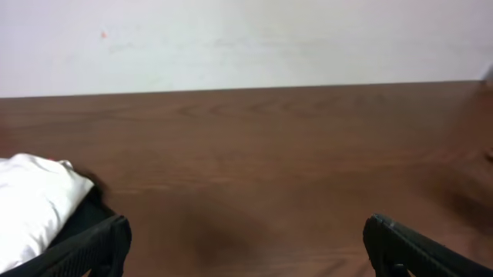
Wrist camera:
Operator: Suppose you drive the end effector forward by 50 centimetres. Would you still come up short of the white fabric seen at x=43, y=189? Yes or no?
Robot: no
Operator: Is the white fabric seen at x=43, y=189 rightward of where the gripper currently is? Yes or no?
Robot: no
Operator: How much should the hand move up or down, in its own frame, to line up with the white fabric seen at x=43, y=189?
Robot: down by 14.7 centimetres
